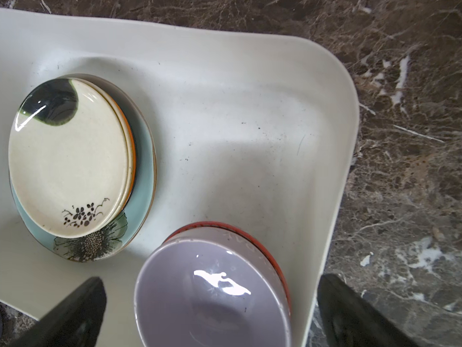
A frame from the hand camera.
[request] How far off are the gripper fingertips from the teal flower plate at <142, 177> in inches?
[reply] 6.1 inches
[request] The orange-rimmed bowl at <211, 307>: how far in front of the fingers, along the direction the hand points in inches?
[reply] 1.9 inches
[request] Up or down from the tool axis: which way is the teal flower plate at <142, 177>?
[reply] down
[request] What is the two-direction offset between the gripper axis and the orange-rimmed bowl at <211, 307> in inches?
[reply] 0.0 inches to the right, then 3.6 inches down
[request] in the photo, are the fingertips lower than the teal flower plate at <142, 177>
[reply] yes
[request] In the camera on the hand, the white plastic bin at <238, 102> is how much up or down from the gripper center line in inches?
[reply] 1.4 inches up
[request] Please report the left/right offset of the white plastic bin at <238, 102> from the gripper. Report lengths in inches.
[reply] 1.1 inches to the right
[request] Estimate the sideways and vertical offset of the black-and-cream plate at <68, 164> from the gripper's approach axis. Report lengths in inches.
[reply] 6.1 inches to the left, then 0.9 inches down
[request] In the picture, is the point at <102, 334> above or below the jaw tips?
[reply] below
